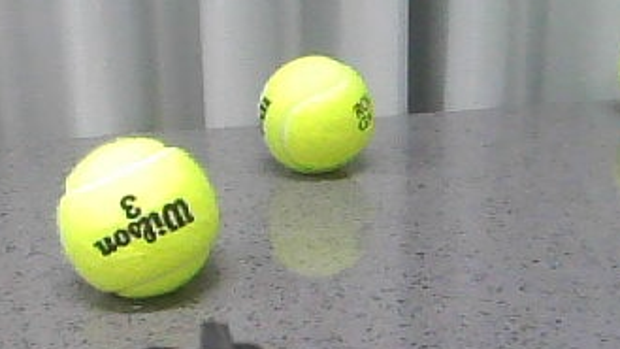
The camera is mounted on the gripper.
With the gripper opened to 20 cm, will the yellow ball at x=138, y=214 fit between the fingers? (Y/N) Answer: Y
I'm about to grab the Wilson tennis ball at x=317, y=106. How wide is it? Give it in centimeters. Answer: 6
